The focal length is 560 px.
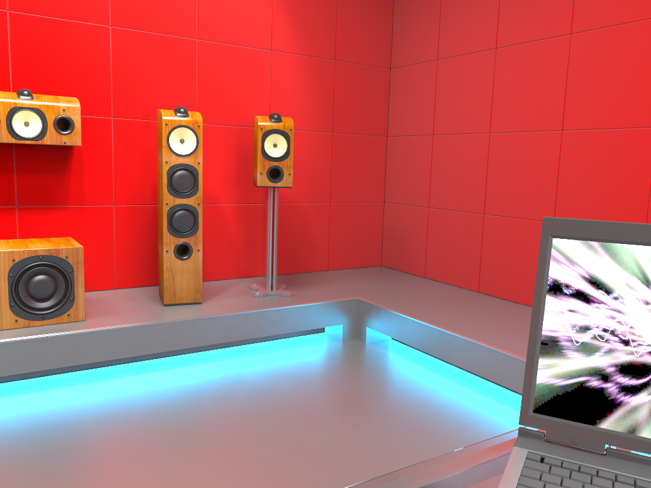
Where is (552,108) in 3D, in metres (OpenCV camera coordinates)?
(1.24, -0.74, 3.08)

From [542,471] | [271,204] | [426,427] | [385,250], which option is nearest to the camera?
[542,471]

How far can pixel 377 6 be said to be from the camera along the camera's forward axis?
408 centimetres

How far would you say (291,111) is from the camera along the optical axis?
382cm

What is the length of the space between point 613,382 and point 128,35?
127 inches

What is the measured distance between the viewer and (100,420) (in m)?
2.22

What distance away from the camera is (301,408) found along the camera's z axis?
2396mm

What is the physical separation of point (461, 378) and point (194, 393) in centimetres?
129

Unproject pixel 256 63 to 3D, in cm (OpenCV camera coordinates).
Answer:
(-44, -117, 363)

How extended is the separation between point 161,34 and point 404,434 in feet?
8.48

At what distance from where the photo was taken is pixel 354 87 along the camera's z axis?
13.3 ft

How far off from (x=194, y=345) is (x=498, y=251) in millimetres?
1879

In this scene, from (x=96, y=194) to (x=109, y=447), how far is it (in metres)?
1.66

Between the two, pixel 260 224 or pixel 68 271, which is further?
pixel 260 224

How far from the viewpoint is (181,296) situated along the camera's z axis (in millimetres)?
3029

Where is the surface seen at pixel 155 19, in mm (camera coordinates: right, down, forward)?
(-984, -1301, 3263)

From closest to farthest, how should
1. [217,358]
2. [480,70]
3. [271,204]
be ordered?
1. [217,358]
2. [271,204]
3. [480,70]

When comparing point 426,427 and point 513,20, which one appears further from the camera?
point 513,20

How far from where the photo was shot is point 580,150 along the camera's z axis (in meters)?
2.95

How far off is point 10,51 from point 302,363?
2207 mm

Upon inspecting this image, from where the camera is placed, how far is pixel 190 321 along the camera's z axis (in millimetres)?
2793

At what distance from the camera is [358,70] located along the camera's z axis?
4.06 meters

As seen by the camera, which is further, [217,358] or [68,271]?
[217,358]
